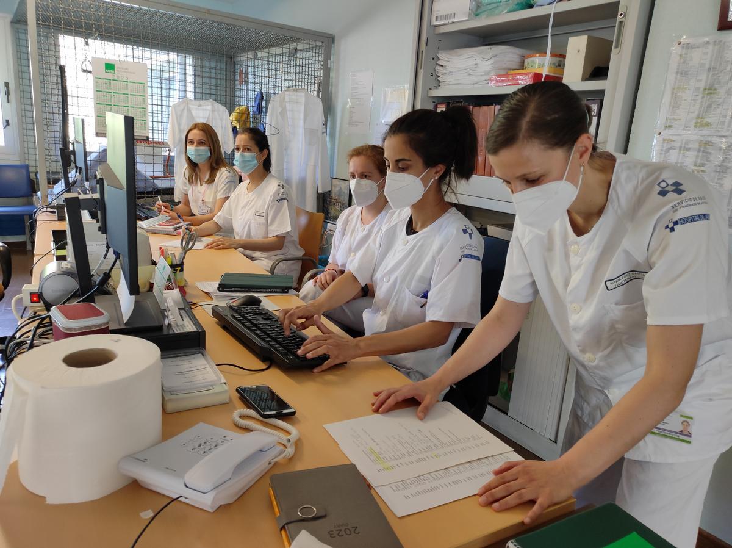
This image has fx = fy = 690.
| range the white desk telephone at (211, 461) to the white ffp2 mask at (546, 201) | 73 cm |
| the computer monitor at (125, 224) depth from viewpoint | 125 cm |
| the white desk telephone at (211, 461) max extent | 26 cm |
